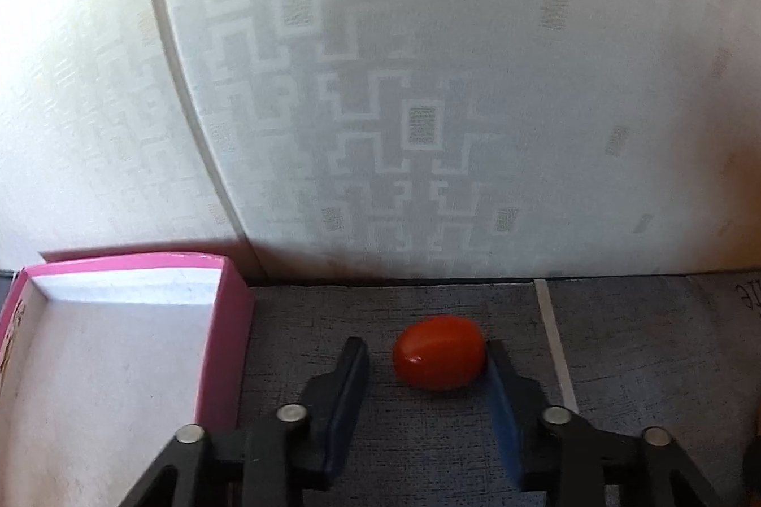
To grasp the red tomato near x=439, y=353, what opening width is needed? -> Approximately 3.0 cm.
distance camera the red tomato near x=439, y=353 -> Approximately 10.6 cm.
